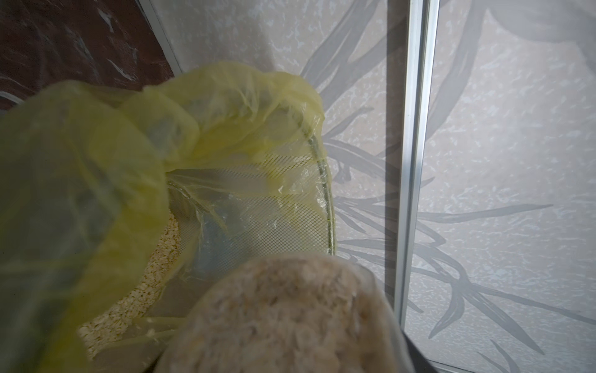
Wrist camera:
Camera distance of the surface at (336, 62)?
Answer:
315 mm
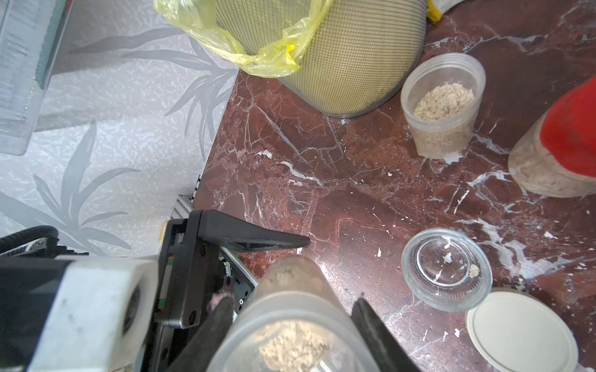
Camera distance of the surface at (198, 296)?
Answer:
142 mm
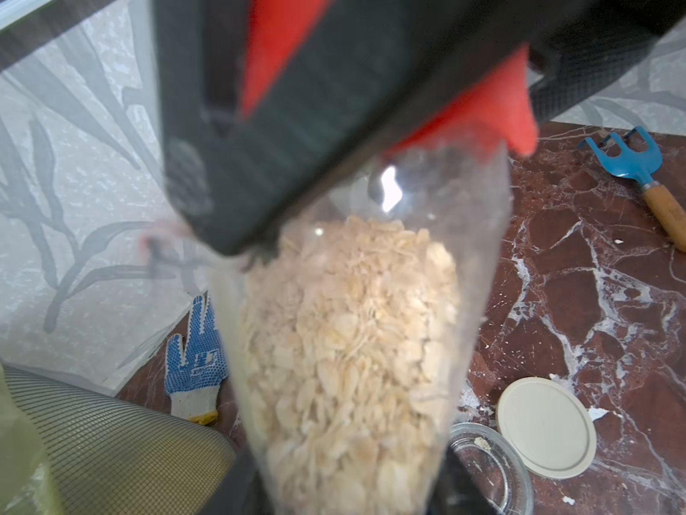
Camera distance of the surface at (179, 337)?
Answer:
502 mm
